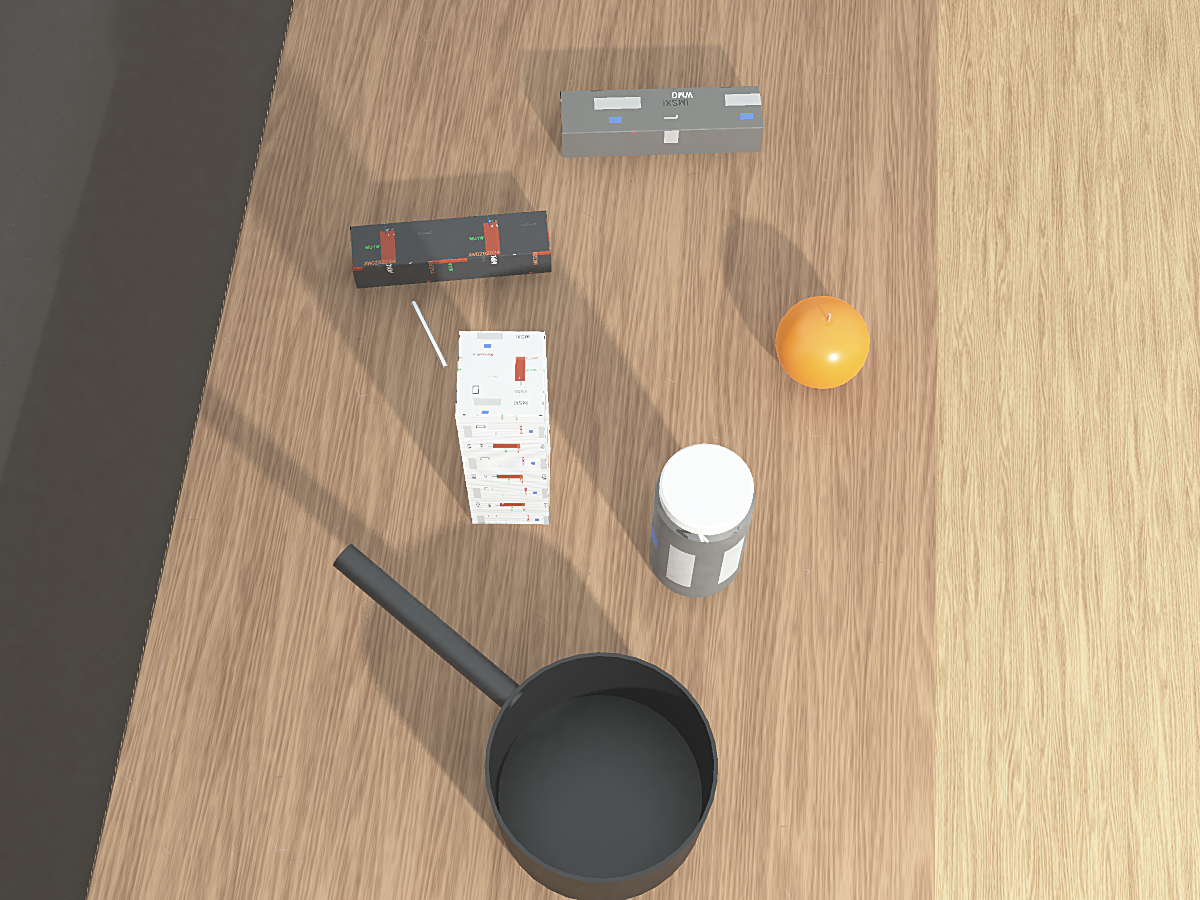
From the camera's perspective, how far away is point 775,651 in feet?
4.241

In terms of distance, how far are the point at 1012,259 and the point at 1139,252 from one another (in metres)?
0.184

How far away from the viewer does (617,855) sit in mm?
1216

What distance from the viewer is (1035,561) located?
2067 millimetres

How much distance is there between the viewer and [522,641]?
50.96 inches

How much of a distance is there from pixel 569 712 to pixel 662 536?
0.163 metres

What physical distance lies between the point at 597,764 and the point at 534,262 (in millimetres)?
458

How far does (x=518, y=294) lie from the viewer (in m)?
1.437

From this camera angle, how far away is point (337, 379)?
1398 mm

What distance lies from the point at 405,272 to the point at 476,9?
0.325 meters

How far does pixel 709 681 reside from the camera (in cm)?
128.1

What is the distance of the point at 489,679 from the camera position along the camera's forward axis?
117.8 cm

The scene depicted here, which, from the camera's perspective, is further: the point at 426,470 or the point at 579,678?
the point at 426,470

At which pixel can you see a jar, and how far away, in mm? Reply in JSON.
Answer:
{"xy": [701, 520], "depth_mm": 1184}

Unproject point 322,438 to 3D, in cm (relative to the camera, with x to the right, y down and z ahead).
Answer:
(-24.0, -1.0, 137.3)

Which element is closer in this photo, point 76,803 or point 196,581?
point 196,581

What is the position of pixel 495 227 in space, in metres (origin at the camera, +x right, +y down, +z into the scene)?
(-0.094, -0.200, 1.427)

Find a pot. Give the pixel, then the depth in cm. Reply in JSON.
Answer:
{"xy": [579, 757], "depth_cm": 124.9}

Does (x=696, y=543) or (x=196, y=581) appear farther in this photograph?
(x=196, y=581)
